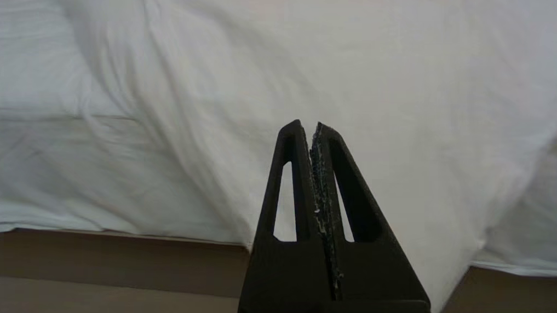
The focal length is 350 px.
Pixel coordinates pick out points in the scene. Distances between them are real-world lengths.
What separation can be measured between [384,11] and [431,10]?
0.053m

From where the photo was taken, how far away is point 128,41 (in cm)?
44.6

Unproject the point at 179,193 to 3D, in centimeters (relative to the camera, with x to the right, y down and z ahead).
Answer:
(-14.2, 5.4, 51.3)

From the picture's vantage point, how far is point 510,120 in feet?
1.133

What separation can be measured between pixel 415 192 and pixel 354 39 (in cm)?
17.2

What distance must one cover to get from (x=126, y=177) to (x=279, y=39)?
296 millimetres

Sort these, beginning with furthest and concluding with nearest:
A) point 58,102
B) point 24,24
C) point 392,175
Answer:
point 24,24 → point 58,102 → point 392,175

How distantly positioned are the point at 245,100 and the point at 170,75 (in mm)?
100

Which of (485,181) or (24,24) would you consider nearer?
(485,181)

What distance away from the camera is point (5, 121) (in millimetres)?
499

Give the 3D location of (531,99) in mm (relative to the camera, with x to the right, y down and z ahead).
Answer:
(256, -57, 350)

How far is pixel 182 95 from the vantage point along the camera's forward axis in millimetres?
386

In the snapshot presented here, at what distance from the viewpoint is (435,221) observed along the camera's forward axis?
0.337 m

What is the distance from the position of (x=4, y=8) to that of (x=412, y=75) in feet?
2.769

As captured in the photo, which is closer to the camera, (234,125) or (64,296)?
(234,125)

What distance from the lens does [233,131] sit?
0.361m

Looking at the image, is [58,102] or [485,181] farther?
[58,102]

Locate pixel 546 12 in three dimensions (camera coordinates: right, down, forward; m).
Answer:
(0.311, -0.167, 0.400)

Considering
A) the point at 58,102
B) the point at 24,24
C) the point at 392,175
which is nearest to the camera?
the point at 392,175

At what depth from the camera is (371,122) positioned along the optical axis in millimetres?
336

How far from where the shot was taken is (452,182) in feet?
1.110

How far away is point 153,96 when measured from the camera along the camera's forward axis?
41.3cm

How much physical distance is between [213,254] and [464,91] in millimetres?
559
